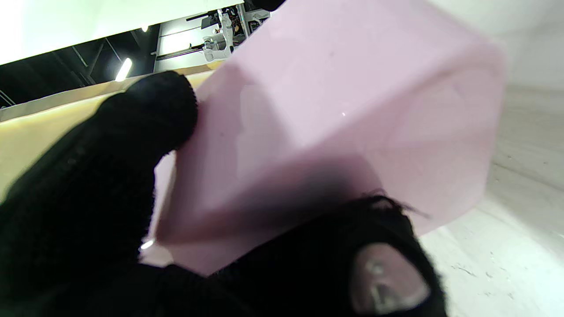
The photo places point (513, 232) at a depth of 16 cm.
Looking at point (540, 125) and point (14, 125), the one further back is point (14, 125).
A straight line from point (14, 125) to point (65, 93) would be 23 cm long.
In this image, the depth of point (20, 90) is roughly 263 cm.
Point (509, 106) lies at roughly 14 cm from the camera.
Measured from the camera, point (65, 93) is 107 cm away.
